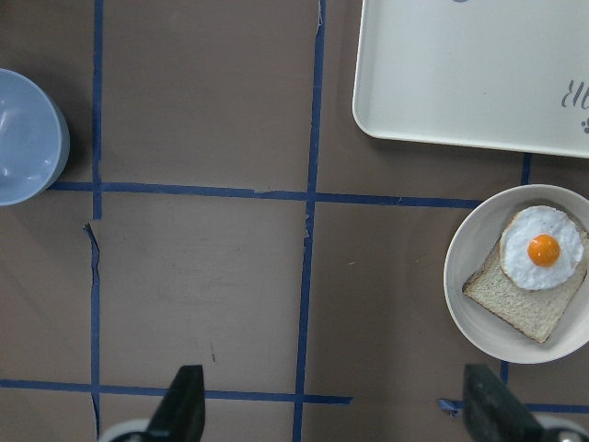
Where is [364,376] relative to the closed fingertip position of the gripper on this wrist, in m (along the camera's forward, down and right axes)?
(0.341, 0.122, 0.067)

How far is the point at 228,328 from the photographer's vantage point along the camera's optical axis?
49.5 centimetres

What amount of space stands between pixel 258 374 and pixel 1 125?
395mm

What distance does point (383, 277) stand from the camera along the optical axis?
49.0 cm

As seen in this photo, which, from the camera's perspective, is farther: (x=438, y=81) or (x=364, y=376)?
(x=364, y=376)

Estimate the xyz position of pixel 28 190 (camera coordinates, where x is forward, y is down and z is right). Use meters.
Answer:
(0.447, -0.034, -0.281)

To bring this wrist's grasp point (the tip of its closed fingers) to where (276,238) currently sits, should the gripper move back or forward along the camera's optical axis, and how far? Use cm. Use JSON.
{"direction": "forward", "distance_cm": 32.5}

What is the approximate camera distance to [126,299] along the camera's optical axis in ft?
1.61

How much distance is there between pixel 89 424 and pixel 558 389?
558 millimetres

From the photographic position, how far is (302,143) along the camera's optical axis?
1.560 feet

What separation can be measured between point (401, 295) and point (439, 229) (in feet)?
0.28

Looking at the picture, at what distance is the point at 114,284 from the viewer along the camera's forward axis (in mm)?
490

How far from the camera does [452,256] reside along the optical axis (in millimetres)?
469

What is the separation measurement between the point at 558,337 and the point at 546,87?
0.28 meters

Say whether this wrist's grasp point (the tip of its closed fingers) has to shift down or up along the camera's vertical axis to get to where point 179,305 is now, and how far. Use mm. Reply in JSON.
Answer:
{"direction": "down", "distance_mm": 38}

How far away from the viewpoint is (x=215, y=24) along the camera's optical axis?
46.4 cm

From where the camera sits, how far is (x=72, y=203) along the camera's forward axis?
48.1cm

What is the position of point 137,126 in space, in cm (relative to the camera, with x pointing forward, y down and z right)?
(47.4, -10.7, -17.7)

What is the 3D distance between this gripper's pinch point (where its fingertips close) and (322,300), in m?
0.33

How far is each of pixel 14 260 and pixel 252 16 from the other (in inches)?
15.14

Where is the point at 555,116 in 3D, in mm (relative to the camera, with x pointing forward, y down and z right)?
(472, -118, 286)

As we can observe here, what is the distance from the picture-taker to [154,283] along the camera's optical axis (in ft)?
1.61

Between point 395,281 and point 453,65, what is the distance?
0.25 metres

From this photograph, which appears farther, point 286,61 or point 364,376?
point 364,376
